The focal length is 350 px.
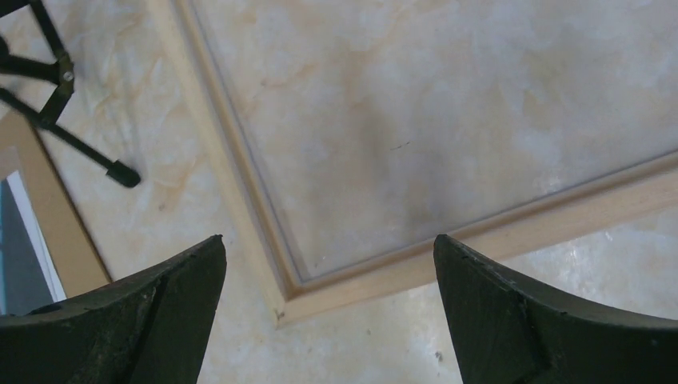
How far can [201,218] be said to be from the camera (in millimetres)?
254

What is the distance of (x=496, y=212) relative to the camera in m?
0.193

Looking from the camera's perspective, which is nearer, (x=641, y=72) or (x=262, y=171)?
(x=641, y=72)

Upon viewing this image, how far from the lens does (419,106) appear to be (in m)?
0.202

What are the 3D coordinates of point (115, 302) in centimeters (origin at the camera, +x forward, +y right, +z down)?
(7.8, -5.1, 2.4)

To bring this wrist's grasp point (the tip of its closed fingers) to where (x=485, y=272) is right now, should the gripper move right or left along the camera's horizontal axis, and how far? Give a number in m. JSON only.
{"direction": "right", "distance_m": 0.047}

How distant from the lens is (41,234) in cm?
30.4

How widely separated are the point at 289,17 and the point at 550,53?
0.510ft

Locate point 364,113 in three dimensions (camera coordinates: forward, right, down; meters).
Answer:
(0.212, 0.016, -0.050)

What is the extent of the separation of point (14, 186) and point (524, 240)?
416 millimetres

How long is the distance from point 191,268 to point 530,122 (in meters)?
0.179

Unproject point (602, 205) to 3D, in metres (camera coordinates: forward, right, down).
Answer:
(0.177, 0.136, 0.006)

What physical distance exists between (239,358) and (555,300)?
23.1 cm

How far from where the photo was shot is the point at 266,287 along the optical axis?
9.48 inches

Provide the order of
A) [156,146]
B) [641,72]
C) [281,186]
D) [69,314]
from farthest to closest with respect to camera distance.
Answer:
[156,146]
[281,186]
[641,72]
[69,314]

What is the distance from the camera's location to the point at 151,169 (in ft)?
0.868

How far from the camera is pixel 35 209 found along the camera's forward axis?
303 millimetres

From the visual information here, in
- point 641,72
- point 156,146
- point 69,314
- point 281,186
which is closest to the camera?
point 69,314

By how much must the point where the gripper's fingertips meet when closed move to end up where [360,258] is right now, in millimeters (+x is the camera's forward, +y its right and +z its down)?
(70, 17, 20)

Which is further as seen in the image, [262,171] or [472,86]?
[262,171]

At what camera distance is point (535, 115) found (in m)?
0.184

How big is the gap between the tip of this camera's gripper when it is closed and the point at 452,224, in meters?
0.087

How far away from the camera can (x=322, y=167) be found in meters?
0.223

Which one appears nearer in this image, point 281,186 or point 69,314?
point 69,314

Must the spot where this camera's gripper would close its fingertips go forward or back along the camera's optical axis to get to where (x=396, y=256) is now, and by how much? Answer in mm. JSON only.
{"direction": "forward", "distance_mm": 63}

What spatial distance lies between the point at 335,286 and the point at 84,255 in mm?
222

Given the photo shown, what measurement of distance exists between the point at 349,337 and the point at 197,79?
20.8cm
